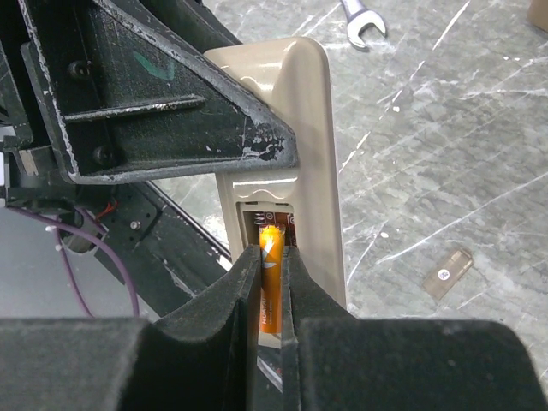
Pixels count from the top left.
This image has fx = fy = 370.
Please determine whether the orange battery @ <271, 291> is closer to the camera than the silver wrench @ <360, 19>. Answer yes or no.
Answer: yes
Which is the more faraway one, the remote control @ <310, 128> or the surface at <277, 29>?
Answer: Farther: the surface at <277, 29>
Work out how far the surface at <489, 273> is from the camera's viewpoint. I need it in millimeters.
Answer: Its depth is about 374 millimeters.
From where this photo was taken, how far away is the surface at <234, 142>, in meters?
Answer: The camera is 0.124 meters from the surface at <234, 142>.
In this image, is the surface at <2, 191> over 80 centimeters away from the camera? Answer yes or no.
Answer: no
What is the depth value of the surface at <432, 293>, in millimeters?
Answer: Looks like 390 millimeters.
